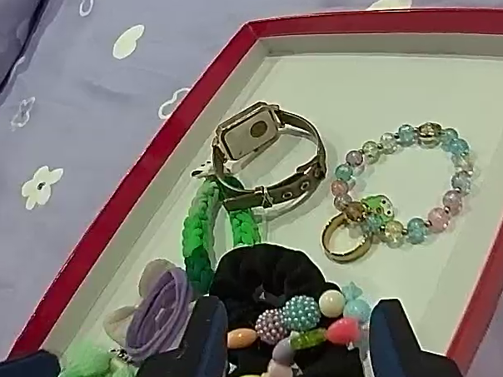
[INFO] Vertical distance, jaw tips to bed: 0.060 m
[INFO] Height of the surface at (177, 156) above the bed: 0.000 m
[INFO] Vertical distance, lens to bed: 0.169 m
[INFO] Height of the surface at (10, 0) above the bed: 0.087 m
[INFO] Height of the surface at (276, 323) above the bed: 0.017 m
